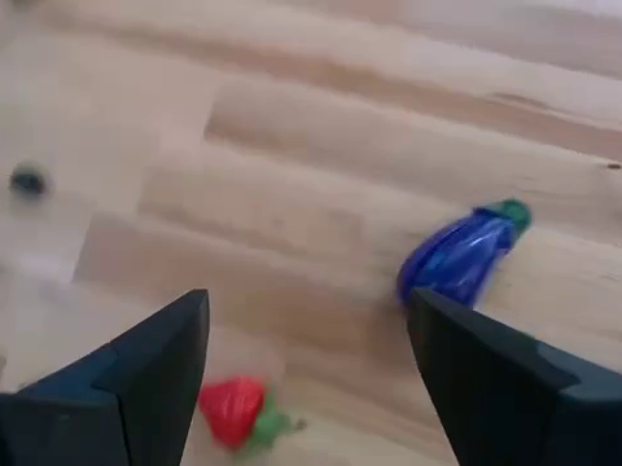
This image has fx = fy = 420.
In the camera frame, which vertical direction should the end effector take to move away from the red strawberry at (237, 413): up or down?
A: up B: down
A
is the eggplant on the left or right of the robot's hand in this shot?
A: right B: left
A
Does the gripper lie to the left of the red strawberry at (237, 413)?
A: Yes B: No
B
With respect to the picture, does the eggplant head down or up to reach the red strawberry at (237, 413)?
A: down B: up
A
Does a forward move of 10 cm take the gripper's fingertips past the red strawberry at (237, 413)?
A: No B: Yes
B
